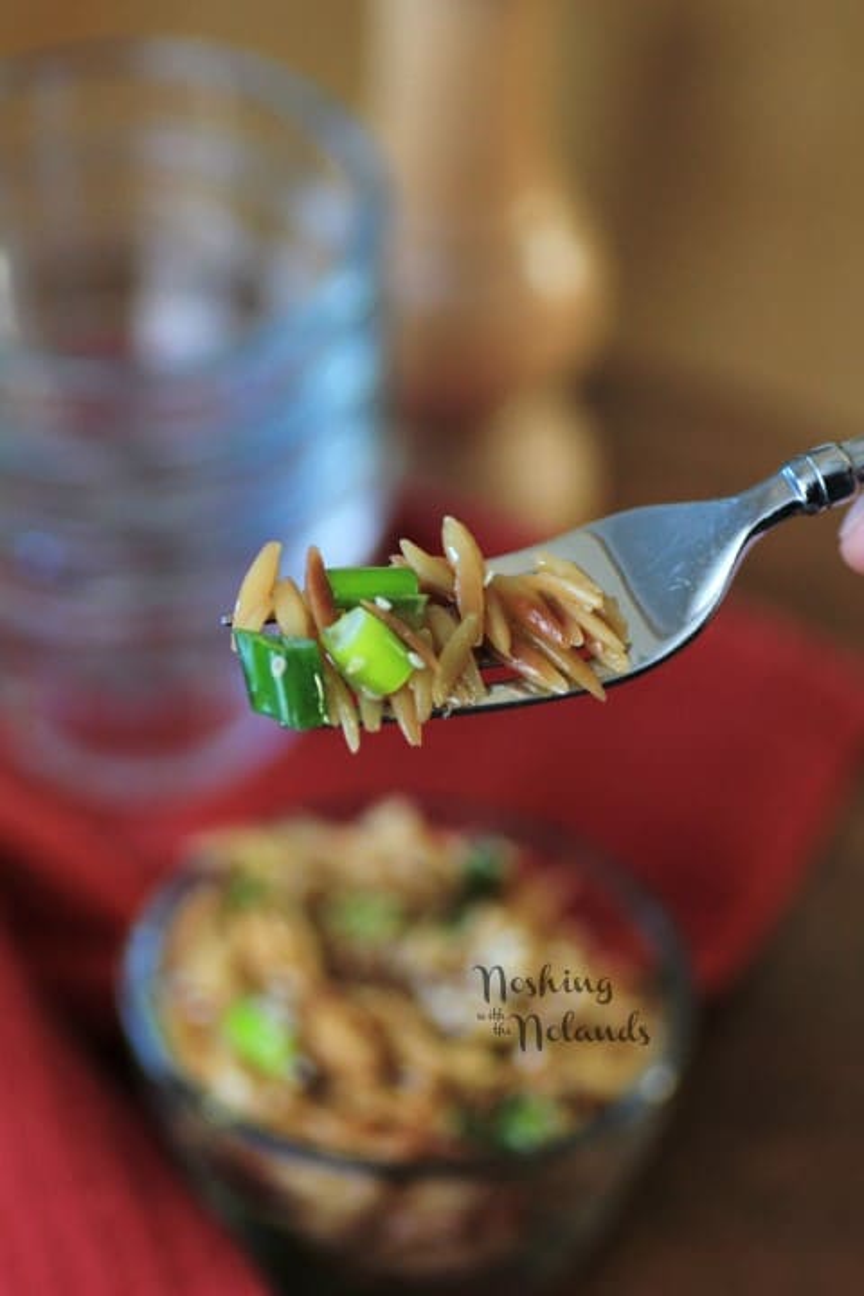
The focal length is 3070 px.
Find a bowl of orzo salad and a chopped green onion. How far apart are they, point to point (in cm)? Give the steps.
Bowl of orzo salad: at (407, 1041), depth ≈ 52.5 cm
Chopped green onion: at (283, 677), depth ≈ 41.1 cm
Difference in the image plane ≈ 6.5 cm
Depth difference = 52.5 - 41.1 = 11.4 cm
Total distance = sqrt(difference in the image plane^2 + depth difference^2) = sqrt(6.5^2 + 11.4^2) = 13.1 cm
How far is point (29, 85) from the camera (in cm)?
70.2
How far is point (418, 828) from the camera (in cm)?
57.1
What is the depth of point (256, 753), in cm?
63.5
